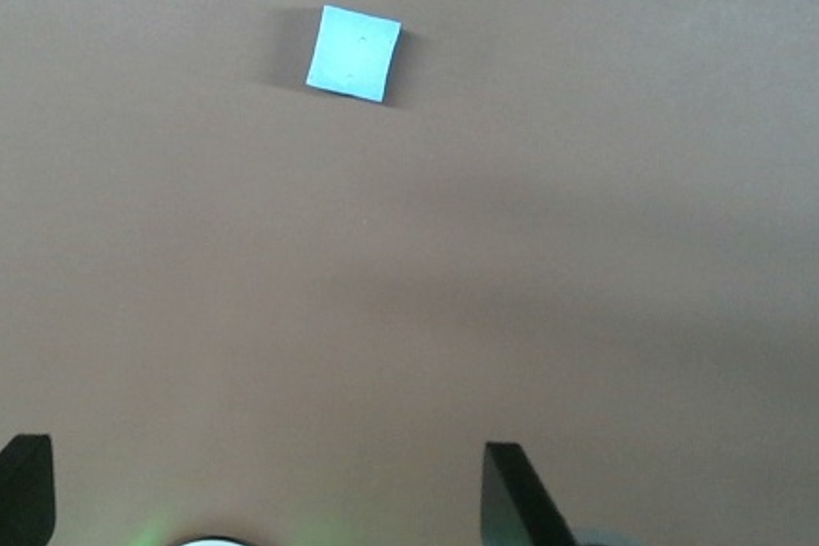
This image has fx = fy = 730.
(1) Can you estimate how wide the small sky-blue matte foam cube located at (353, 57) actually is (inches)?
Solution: Approximately 2.3 in.
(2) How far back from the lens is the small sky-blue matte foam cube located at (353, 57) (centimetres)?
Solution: Approximately 55.8 cm.
